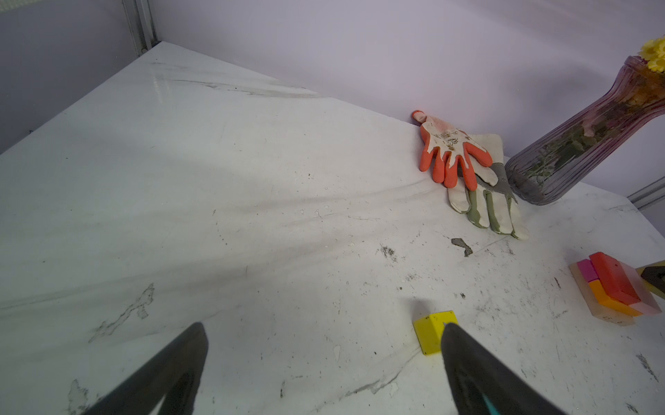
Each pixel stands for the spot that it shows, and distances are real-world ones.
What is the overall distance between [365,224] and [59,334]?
28.2 centimetres

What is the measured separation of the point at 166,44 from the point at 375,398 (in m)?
0.575

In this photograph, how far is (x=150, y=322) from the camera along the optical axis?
18.3 cm

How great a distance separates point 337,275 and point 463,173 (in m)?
0.290

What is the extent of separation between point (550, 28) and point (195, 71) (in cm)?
59.5

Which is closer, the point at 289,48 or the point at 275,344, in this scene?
the point at 275,344

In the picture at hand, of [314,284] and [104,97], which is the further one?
[104,97]

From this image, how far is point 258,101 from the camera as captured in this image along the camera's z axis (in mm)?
392

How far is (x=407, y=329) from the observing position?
23.6 cm

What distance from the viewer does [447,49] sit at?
0.421 meters

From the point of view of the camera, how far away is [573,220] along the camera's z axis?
45.2 centimetres

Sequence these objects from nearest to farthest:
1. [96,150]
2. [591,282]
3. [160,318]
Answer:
[160,318] < [96,150] < [591,282]

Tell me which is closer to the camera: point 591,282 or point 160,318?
point 160,318

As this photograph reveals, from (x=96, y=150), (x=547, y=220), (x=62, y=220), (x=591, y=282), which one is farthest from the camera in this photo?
(x=547, y=220)

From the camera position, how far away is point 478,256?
12.77 inches

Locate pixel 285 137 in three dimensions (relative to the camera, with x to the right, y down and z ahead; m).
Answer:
(-0.062, -0.095, 0.358)

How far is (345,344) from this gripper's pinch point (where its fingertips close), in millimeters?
137

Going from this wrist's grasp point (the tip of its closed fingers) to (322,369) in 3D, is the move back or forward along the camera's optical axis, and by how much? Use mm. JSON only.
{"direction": "forward", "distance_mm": 101}

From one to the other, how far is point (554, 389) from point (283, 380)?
11.04 inches

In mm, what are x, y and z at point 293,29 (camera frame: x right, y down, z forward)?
(-58, -291, 417)

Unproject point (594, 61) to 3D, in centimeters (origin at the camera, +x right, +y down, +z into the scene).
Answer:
(47.6, -23.8, 41.6)

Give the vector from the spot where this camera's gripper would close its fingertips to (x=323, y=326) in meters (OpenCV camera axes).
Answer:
(-0.002, 0.055, 0.121)

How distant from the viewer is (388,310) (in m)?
0.242

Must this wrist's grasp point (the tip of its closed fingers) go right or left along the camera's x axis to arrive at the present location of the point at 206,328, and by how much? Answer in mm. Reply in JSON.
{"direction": "left", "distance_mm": 96}

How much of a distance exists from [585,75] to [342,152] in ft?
1.579

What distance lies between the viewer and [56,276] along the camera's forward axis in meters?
0.183

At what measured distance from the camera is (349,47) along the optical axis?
43.0cm
